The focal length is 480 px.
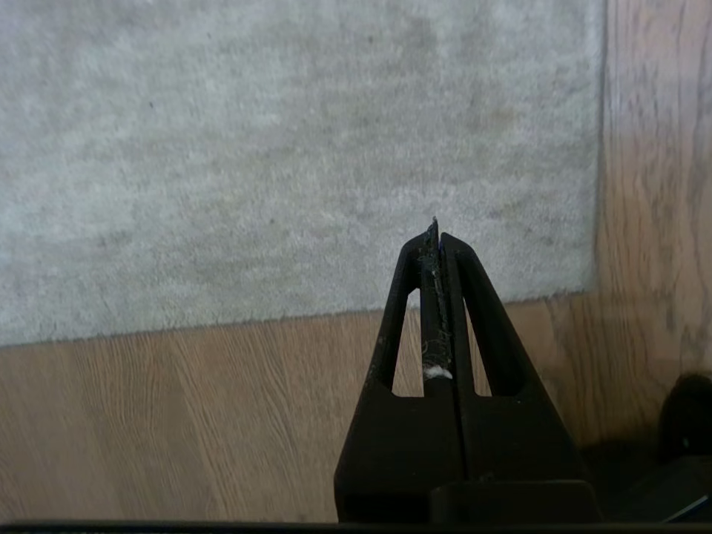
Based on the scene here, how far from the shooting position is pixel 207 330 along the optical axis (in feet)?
1.849

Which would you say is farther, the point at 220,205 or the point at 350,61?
the point at 220,205

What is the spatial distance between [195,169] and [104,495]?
47.9 centimetres

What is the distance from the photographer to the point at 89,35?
479 mm

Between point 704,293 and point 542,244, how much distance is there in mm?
196

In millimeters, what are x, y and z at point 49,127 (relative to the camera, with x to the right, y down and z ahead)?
(-309, -140, 511)

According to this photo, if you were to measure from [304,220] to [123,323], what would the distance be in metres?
0.249

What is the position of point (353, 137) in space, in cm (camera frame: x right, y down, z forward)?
(-0.2, -12.7, 47.9)

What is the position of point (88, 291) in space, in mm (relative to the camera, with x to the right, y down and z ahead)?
(-300, 28, 564)

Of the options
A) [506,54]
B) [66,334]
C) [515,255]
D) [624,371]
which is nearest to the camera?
[506,54]

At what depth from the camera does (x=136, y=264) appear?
21.43 inches

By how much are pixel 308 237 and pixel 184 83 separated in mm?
191

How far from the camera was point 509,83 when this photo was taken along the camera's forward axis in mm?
447

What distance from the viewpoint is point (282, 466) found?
0.611m

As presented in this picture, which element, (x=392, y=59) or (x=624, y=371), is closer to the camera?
(x=392, y=59)

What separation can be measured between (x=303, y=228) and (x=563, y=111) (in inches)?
11.14

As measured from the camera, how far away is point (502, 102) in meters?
0.453

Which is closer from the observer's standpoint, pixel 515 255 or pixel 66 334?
pixel 515 255

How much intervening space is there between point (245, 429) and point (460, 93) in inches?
18.12

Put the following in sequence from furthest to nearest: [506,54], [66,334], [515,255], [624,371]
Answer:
[66,334]
[624,371]
[515,255]
[506,54]

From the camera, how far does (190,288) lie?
0.545 m

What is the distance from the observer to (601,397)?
0.539 m

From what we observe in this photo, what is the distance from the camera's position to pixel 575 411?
548 mm
